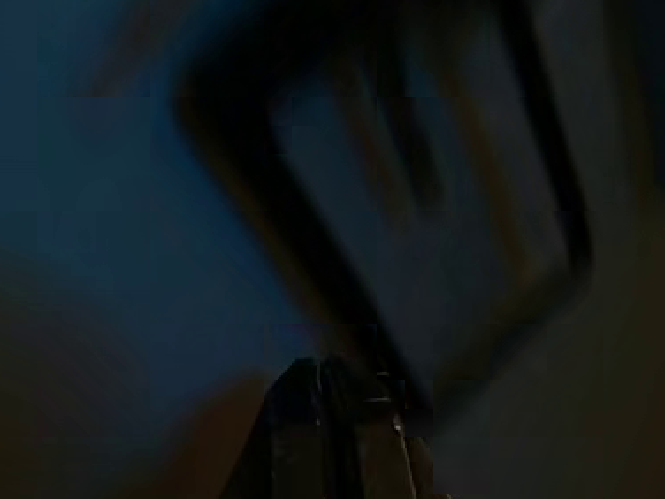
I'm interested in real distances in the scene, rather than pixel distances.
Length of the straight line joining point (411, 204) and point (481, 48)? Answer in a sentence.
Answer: The distance from point (411, 204) to point (481, 48) is 0.036 m.
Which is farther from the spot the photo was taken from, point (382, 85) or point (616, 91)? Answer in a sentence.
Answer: As for point (382, 85) and point (616, 91), the farther away is point (616, 91).
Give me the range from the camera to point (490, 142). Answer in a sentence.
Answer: Seen from the camera, point (490, 142) lies at a depth of 0.156 m.
